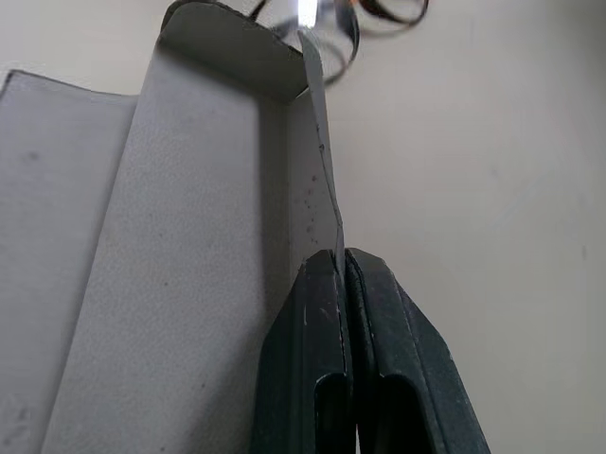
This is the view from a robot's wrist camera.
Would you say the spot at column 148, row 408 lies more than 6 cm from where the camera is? Yes
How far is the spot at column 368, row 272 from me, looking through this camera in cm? 7.5 cm
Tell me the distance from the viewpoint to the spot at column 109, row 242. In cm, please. 10.1 cm
